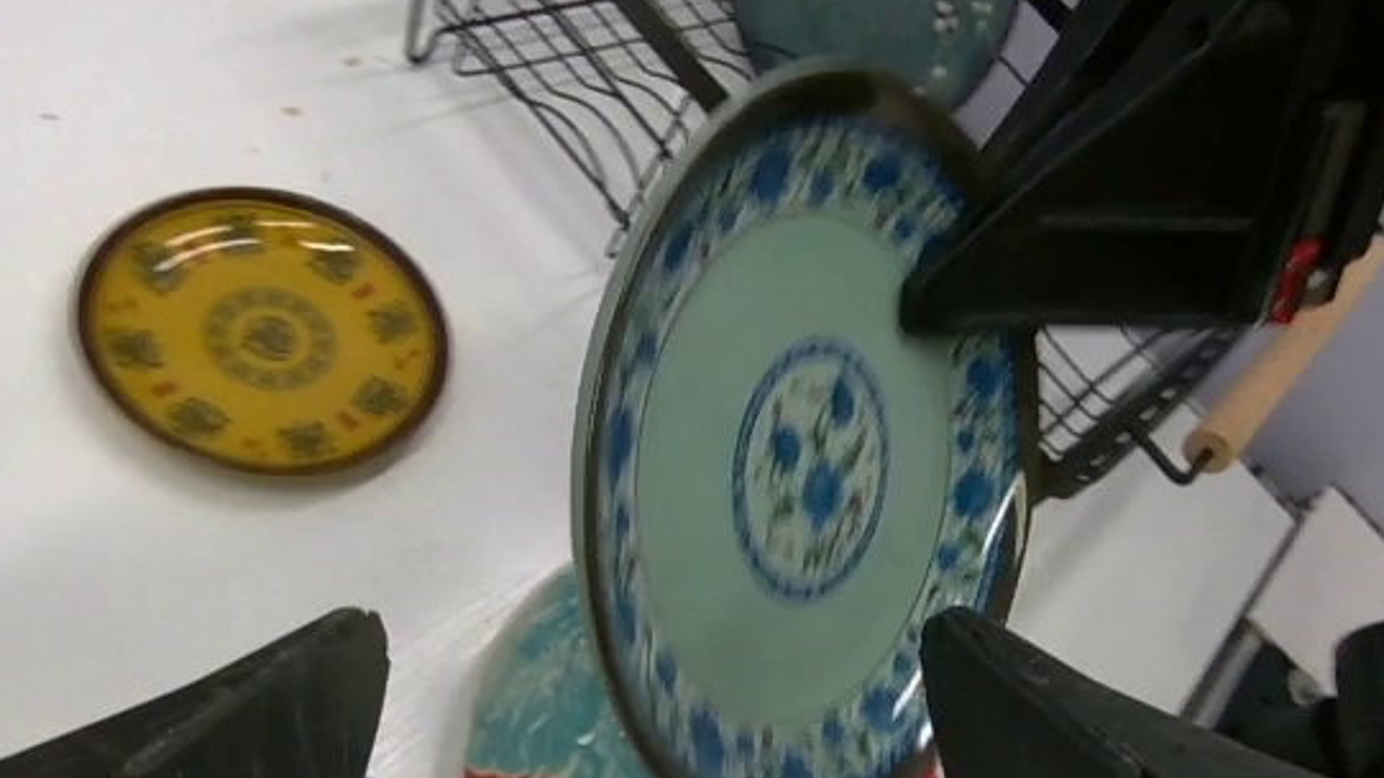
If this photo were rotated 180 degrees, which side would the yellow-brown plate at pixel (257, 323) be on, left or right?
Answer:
Right
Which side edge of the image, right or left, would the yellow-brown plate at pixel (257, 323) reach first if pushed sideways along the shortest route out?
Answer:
Left
